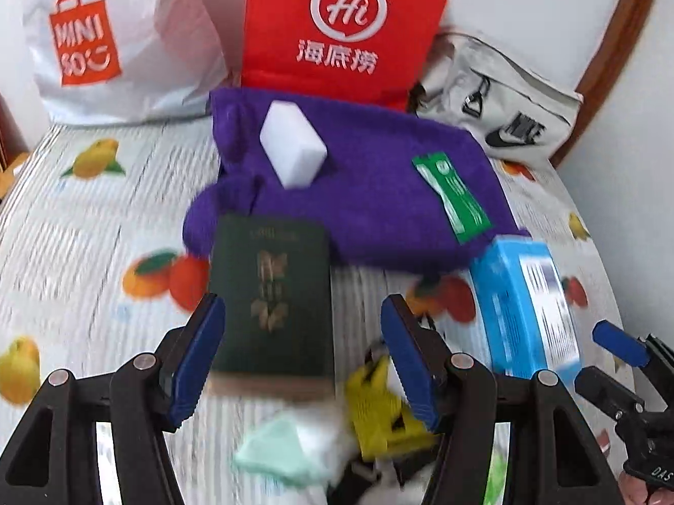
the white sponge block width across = 5.5 cm
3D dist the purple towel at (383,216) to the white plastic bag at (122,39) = 31.1 cm
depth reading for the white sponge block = 27.9 cm
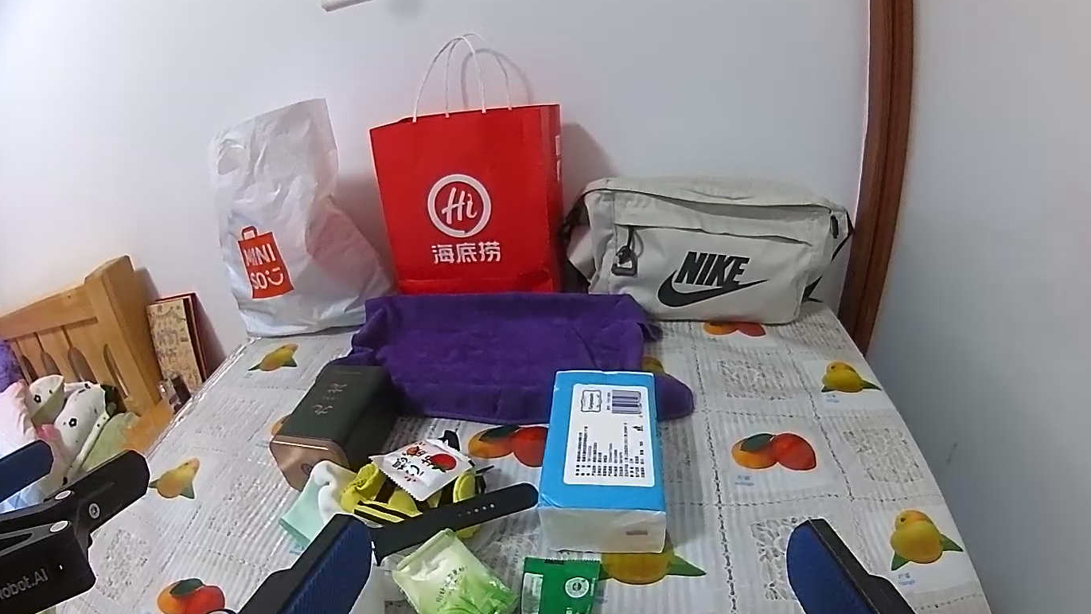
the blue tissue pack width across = 8.6 cm
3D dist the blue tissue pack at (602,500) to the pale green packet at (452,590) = 12.0 cm
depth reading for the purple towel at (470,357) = 57.1 cm
